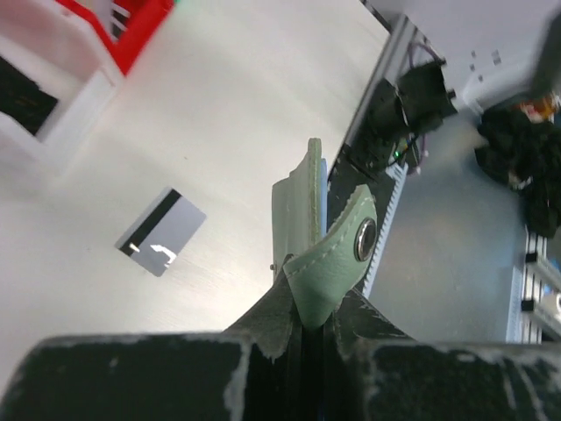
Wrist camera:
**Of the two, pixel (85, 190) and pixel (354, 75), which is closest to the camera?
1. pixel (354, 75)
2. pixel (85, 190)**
2

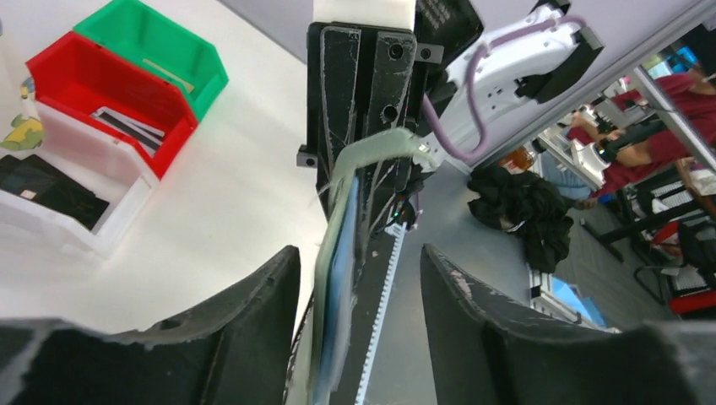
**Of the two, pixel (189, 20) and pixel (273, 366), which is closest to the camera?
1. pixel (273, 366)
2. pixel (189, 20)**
1

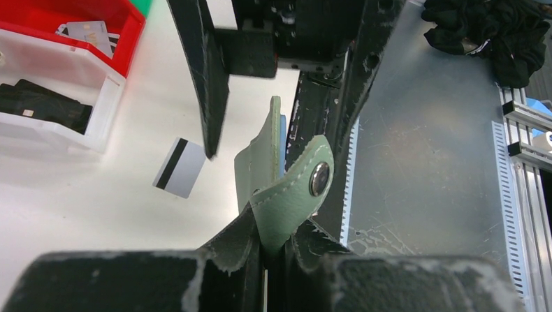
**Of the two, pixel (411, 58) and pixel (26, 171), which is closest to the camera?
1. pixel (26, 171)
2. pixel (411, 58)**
1

